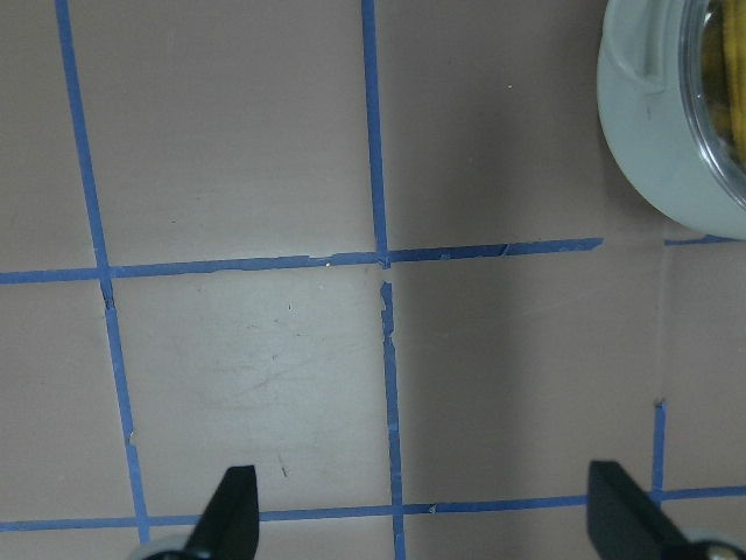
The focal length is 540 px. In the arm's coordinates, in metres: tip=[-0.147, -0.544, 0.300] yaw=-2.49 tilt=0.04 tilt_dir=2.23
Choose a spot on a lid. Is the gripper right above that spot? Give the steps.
Lid: at (713, 32)
Spot straight below the gripper: (393, 295)
Offset right in the picture ≈ 0.217 m
Offset up in the picture ≈ 0.188 m
Picture right, in the arm's axes = (cos(yaw), sin(yaw)) = (cos(-2.49), sin(-2.49)) = (-0.795, -0.606)
Picture up, in the arm's axes = (-sin(yaw), cos(yaw)) = (0.606, -0.795)
Move = offset right * picture right + offset up * picture up = 0.217 * (-0.795, -0.606) + 0.188 * (0.606, -0.795) = (-0.059, -0.281) m
Goal = tip + move = (-0.147, -0.544) + (-0.059, -0.281) = (-0.206, -0.825) m
Distance to move = sqrt((-0.059)^2 + (-0.281)^2) = 0.287 m
Lined up (within 0.02 m)? 0.287 >= 0.02, so no
